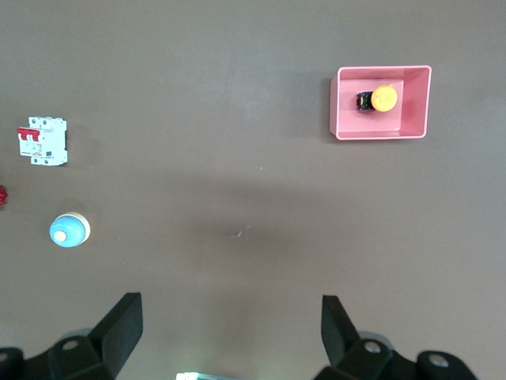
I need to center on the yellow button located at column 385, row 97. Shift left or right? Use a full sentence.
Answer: The lateral correction needed for the yellow button located at column 385, row 97 is to the right.
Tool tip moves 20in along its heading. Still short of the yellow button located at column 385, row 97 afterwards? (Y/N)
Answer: N
